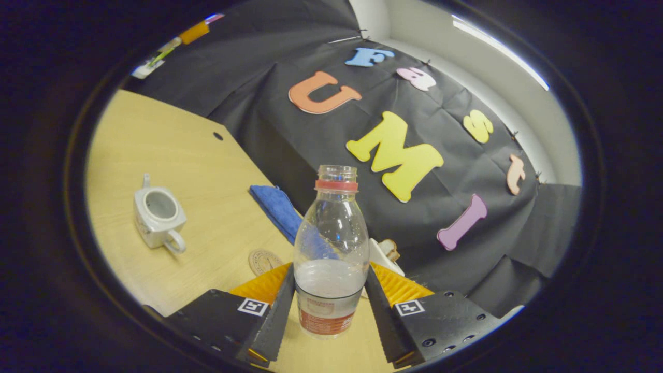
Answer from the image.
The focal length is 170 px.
Q: Roughly how much farther back than the point at (274, 240) is the point at (256, 184)? Use cm. Answer in a sentence.
A: From the camera, the point at (256, 184) is more distant than the point at (274, 240) by 19.7 cm.
Q: What's the distance from my viewpoint to the point at (433, 175)? Use cm. Answer in a sentence.
A: From the viewpoint of this photo, the point at (433, 175) is 63.3 cm away.
Q: Who's farther from the camera here, the point at (375, 275) or the point at (253, 109)? Answer in a sentence.
A: Measured from the camera, the farther of the point at (375, 275) and the point at (253, 109) is the point at (253, 109).
